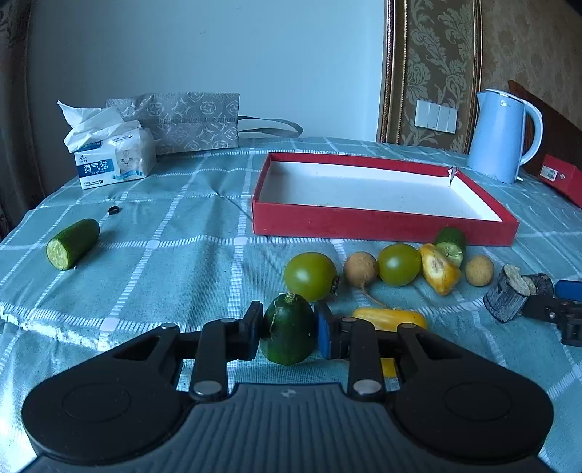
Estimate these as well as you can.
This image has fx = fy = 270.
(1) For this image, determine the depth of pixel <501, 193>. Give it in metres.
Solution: Approximately 0.434 metres.
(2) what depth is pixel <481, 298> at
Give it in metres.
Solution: About 0.183 metres.
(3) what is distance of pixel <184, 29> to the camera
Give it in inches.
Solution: Depth: 22.9 inches.
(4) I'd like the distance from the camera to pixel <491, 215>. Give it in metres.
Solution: About 0.296 metres.
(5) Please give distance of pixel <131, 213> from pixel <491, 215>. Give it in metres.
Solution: The distance is about 0.471 metres.
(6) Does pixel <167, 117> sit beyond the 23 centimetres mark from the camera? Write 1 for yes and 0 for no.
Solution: 1
